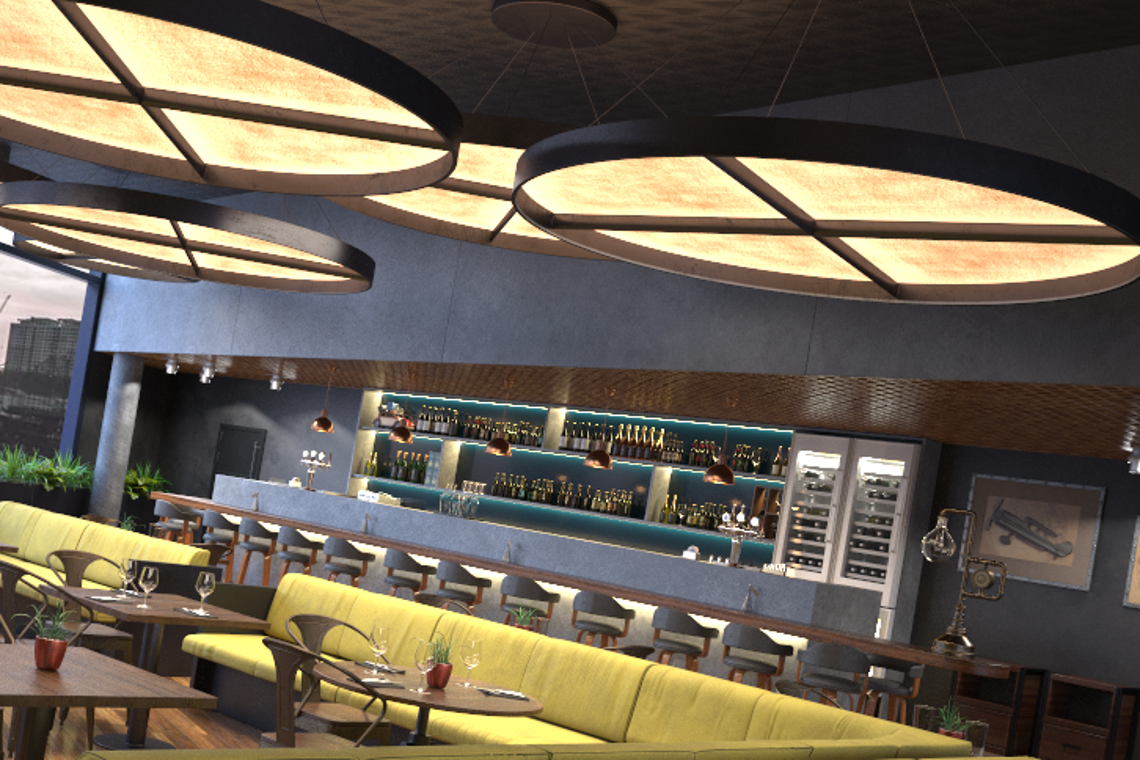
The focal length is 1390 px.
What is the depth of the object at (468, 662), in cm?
623.6
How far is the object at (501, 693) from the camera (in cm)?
612.8
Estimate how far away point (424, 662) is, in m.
5.77
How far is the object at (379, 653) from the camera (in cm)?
614.6
